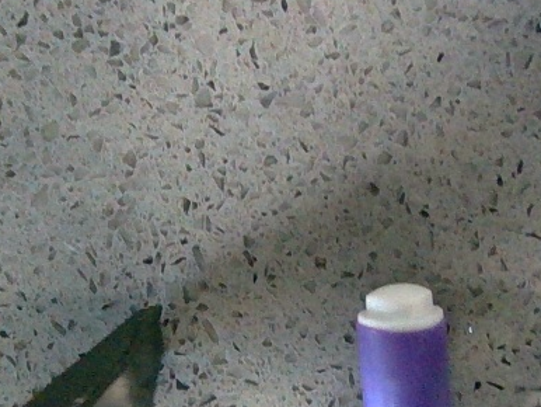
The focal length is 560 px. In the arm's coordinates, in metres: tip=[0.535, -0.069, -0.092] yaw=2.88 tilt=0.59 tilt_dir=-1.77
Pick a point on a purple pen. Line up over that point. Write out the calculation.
Purple pen: pixel (402, 338)
Where the gripper would land: (347, 335)
Error right in the picture ~ 0.009 m
Error up in the picture ~ 0.001 m
Picture right, in the arm's axes = (cos(yaw), sin(yaw)) = (cos(2.88), sin(2.88)) = (-0.966, 0.259)
Picture up, in the arm's axes = (-sin(yaw), cos(yaw)) = (-0.259, -0.966)
Move = error right * picture right + error up * picture up = 0.009 * (-0.966, 0.259) + 0.001 * (-0.259, -0.966) = (-0.009, 0.001) m
New position = tip + move = (0.535, -0.069) + (-0.009, 0.001) = (0.526, -0.068) m
Distance to move = sqrt((-0.009)**2 + 0.001**2) = 0.009 m
Lined up before moving (within 0.02 m)? 0.009 < 0.02, so yes
